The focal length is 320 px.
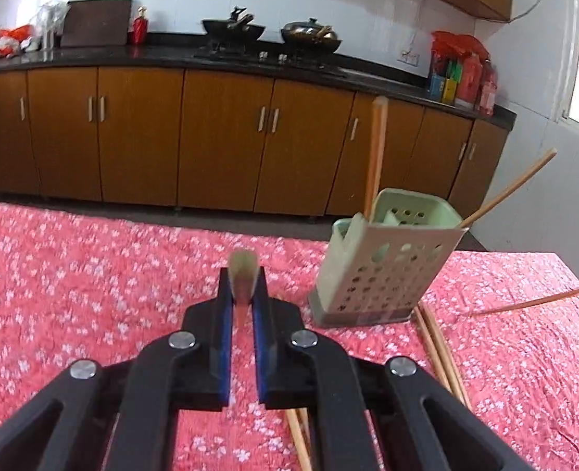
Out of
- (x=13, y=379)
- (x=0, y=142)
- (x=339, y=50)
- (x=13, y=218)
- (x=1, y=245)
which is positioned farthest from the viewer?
(x=339, y=50)

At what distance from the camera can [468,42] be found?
60.29 inches

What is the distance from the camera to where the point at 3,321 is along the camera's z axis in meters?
0.21

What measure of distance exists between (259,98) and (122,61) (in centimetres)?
57.8

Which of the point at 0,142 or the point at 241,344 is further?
the point at 0,142

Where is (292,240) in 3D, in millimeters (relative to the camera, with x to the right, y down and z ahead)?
(4, 8, 440)

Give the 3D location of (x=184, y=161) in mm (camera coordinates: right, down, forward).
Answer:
(-448, -315, 1287)

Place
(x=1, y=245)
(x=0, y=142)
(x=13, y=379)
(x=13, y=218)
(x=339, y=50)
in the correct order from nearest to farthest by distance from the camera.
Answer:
(x=13, y=379), (x=1, y=245), (x=13, y=218), (x=0, y=142), (x=339, y=50)

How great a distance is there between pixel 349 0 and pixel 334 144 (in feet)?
3.06

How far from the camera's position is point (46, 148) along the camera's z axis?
108.5cm

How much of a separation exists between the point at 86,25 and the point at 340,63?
146.4 centimetres

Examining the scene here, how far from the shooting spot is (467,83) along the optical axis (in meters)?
1.53

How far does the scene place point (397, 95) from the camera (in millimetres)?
1298

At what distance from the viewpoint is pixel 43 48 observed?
3.690ft

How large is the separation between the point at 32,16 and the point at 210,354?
7.019 feet

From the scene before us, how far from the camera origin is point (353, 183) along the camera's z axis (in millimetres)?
1538

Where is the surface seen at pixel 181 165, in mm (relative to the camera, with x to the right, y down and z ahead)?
(-462, -299, 1296)

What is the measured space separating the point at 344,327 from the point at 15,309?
345mm

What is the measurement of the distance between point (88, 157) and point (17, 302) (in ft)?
3.88

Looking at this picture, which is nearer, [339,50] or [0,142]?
[0,142]

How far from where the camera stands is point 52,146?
3.577 ft

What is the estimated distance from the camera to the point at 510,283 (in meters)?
0.47

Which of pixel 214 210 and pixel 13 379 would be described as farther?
pixel 214 210
